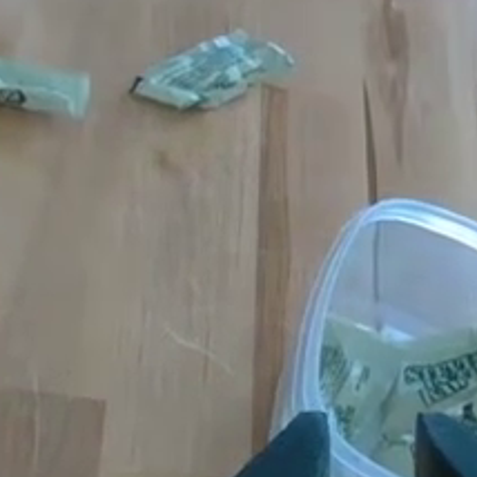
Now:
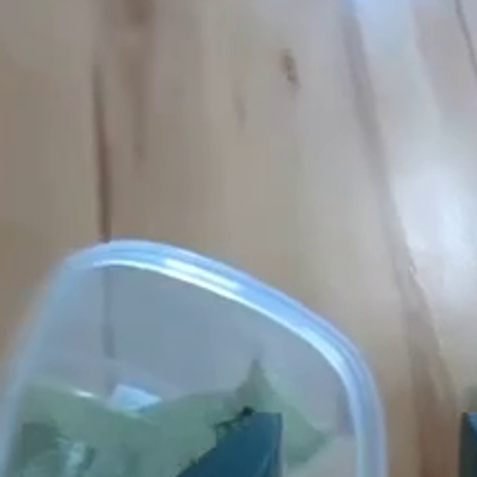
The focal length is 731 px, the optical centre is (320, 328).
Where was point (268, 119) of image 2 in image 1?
out of view
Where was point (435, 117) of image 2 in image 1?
out of view
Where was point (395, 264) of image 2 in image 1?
out of view
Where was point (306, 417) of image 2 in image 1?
out of view
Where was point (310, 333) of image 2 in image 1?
out of view
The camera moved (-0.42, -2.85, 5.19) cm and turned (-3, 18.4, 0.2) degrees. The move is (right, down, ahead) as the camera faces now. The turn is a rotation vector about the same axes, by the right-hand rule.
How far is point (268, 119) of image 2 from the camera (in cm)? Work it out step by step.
In image 1: out of view, so can't triangulate
Estimated depth: about 27.7 cm
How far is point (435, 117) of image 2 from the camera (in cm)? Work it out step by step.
In image 1: out of view, so can't triangulate
Estimated depth: about 35.6 cm
